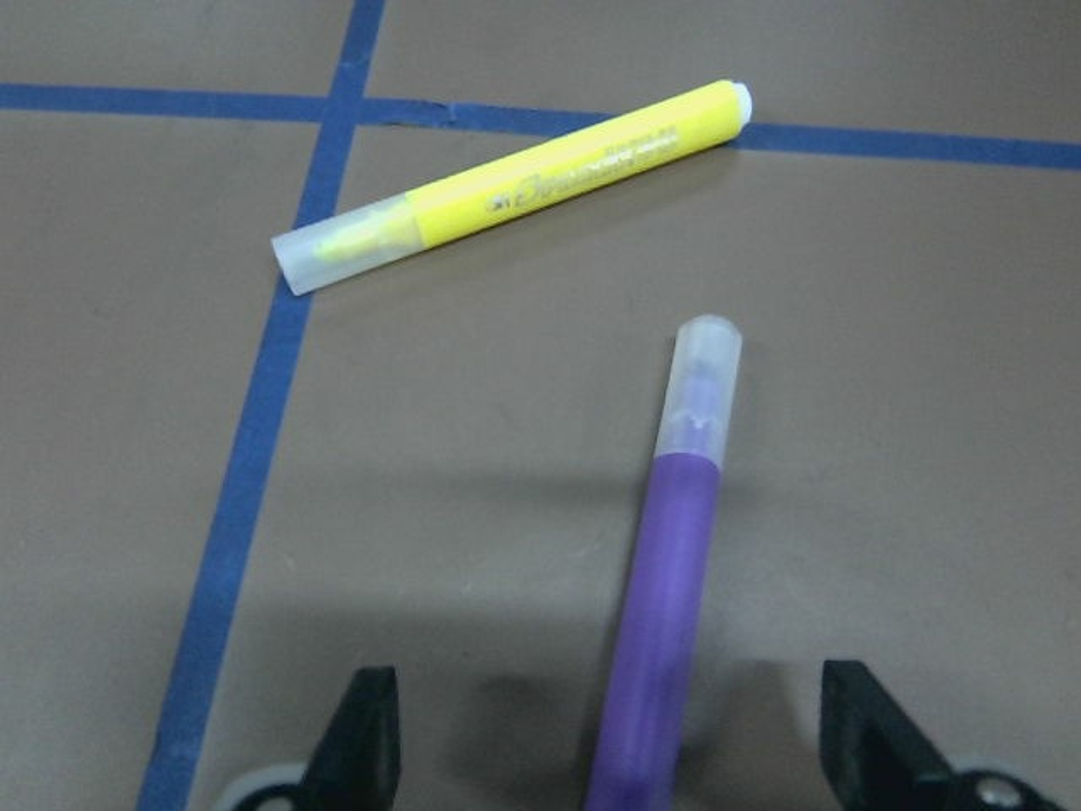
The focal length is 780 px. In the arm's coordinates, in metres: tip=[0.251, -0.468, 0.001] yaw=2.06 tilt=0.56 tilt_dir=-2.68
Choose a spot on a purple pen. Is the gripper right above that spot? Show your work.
Purple pen: pixel (632, 776)
Going straight down, the gripper lands at: (605, 689)
Error right in the image: about 0.004 m
Error up in the image: about -0.016 m
Image right, in the arm's axes = (cos(yaw), sin(yaw)) = (cos(2.06), sin(2.06)) = (-0.470, 0.883)
Image up, in the arm's axes = (-sin(yaw), cos(yaw)) = (-0.883, -0.470)
Move = error right * image right + error up * image up = 0.004 * (-0.470, 0.883) + (-0.016) * (-0.883, -0.470) = (0.012, 0.011) m
New position = tip + move = (0.251, -0.468) + (0.012, 0.011) = (0.263, -0.457) m
Length of the move = sqrt(0.012^2 + 0.011^2) = 0.016 m
Lined up (within 0.02 m)? 0.016 < 0.02, so yes
